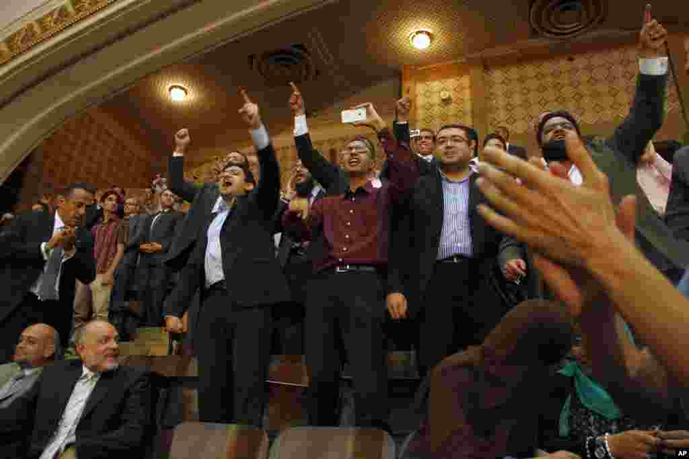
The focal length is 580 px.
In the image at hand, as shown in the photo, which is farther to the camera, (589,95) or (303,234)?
(589,95)

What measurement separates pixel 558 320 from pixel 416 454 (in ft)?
1.50

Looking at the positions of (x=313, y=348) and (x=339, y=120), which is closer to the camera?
(x=313, y=348)

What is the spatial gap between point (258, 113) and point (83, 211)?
1332 mm

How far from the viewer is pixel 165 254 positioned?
4.29 meters

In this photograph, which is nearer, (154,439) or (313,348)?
(313,348)

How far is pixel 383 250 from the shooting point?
2.45 metres

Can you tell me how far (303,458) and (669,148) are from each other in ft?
12.5

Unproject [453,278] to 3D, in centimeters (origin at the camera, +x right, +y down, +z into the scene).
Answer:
(45, 20, 235)

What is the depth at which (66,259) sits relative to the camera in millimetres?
3105

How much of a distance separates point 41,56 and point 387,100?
3821mm

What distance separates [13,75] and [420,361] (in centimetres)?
518

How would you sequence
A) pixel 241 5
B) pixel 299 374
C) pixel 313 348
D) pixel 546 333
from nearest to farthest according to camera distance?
pixel 546 333, pixel 313 348, pixel 299 374, pixel 241 5

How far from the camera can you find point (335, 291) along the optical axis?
2.33m

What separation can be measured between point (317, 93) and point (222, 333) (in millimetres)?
5393

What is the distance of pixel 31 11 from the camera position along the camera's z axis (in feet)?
18.2

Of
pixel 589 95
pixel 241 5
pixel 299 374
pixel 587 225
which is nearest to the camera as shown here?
pixel 587 225

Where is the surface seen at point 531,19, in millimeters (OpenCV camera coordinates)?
(2058, -2313, 6328)

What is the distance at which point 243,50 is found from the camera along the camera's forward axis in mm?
6750

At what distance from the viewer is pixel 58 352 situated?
2.95 metres

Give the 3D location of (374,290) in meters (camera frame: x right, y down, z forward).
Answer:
(0.12, 0.25, 2.34)

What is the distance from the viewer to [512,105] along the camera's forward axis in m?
6.80

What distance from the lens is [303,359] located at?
2773 millimetres
